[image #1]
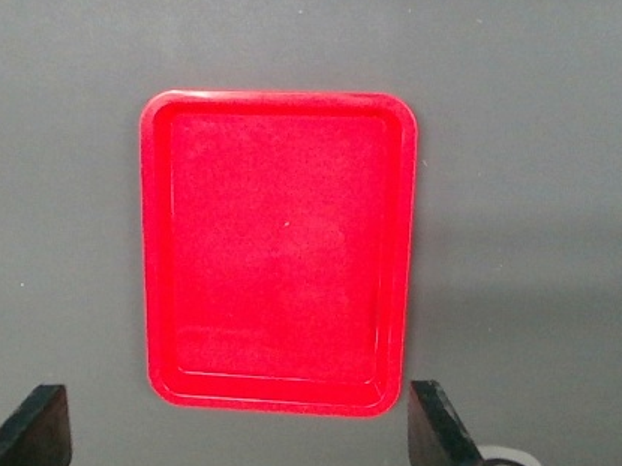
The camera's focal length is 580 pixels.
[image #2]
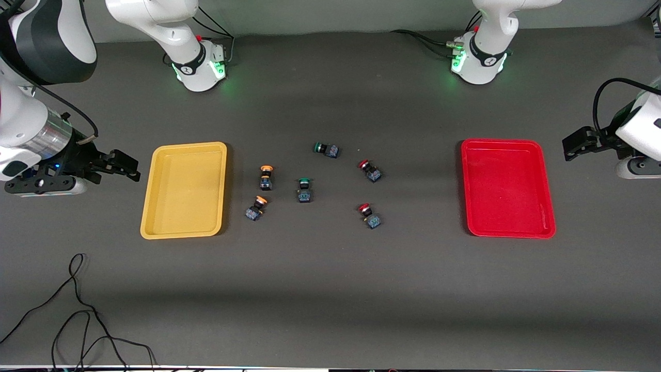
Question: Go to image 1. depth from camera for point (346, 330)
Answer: Relative to the camera, point (346, 330) sits at a depth of 623 millimeters.

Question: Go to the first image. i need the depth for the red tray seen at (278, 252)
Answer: The red tray seen at (278, 252) lies at roughly 604 millimeters from the camera.

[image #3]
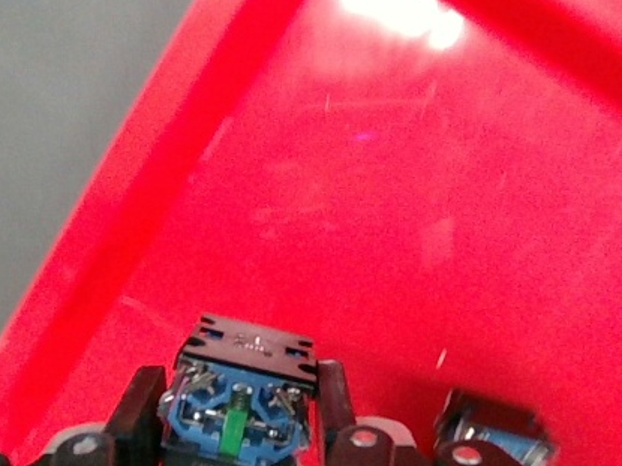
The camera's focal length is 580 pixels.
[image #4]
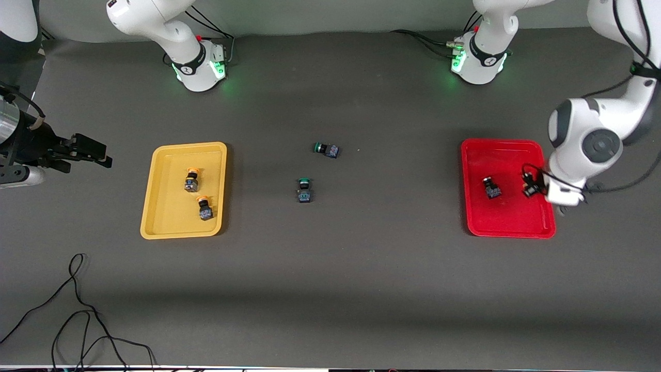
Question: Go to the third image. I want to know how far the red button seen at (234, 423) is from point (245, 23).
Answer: Measured point to point, the red button seen at (234, 423) and point (245, 23) are 130 millimeters apart.

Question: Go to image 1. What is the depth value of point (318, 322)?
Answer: Point (318, 322) appears at a camera distance of 622 millimeters.

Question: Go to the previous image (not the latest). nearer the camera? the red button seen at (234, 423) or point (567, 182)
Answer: The red button seen at (234, 423) and point (567, 182) differ in depth, and the closer of them is the red button seen at (234, 423).

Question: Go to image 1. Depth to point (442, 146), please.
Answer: Point (442, 146) appears at a camera distance of 573 millimeters.

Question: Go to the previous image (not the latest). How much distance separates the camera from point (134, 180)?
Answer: The camera is separated from point (134, 180) by 204 millimeters.

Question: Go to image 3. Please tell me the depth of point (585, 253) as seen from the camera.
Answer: The distance between the camera and point (585, 253) comes out to 212 millimeters.

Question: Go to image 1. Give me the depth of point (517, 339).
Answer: From where the picture was taken, point (517, 339) is about 622 millimeters away.

